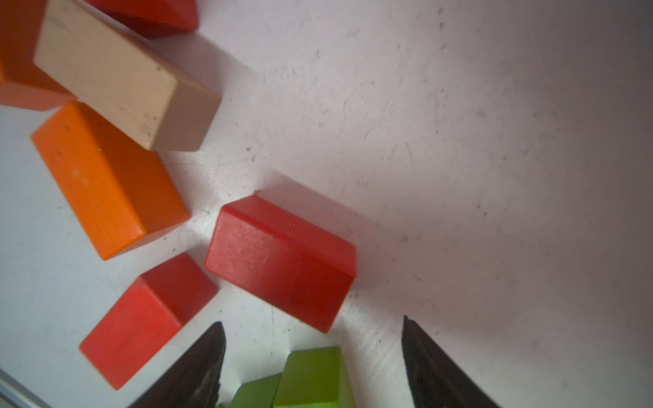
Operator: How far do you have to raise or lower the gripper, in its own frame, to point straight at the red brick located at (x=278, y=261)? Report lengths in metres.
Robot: up by 0.027m
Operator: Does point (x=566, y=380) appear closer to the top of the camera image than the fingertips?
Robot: no
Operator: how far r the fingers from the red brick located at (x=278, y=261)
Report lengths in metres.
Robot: approximately 0.033m
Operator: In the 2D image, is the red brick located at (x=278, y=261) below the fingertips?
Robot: no
